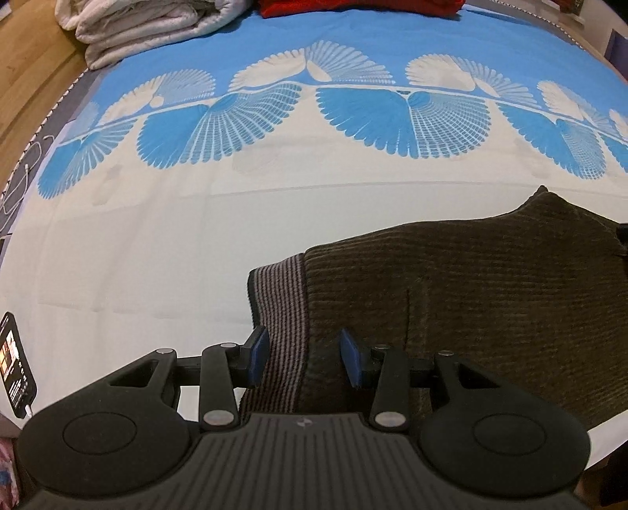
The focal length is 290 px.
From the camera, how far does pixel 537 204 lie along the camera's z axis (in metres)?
0.238

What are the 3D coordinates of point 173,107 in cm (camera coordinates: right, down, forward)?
(-23.2, -27.0, 41.3)

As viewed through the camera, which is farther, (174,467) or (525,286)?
(525,286)

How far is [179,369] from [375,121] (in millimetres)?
366

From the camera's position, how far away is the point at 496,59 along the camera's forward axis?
0.423 metres

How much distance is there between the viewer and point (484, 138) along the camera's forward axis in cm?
32.3

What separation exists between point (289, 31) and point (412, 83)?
0.337 m

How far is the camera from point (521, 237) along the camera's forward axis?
0.731 feet

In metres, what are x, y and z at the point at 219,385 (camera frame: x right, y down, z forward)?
(-0.025, 0.035, 0.076)

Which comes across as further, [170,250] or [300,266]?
[170,250]

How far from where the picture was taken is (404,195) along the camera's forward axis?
295 mm

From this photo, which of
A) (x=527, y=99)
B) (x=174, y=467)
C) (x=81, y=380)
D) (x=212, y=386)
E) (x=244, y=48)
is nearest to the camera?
(x=174, y=467)

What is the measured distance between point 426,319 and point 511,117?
39.5 centimetres

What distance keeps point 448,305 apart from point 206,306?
0.214m

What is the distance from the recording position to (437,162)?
1.018 feet

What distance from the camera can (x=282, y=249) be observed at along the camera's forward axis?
0.283 meters

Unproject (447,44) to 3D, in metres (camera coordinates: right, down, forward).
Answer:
(0.305, -0.476, 0.446)

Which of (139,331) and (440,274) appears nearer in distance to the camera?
(440,274)

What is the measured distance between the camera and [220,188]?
12.66 inches

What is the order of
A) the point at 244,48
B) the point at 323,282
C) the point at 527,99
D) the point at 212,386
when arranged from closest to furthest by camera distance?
the point at 212,386 → the point at 323,282 → the point at 527,99 → the point at 244,48

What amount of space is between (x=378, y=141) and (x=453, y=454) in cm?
34.8

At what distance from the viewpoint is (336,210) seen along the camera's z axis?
0.295 metres

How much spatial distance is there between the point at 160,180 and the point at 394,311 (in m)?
0.326
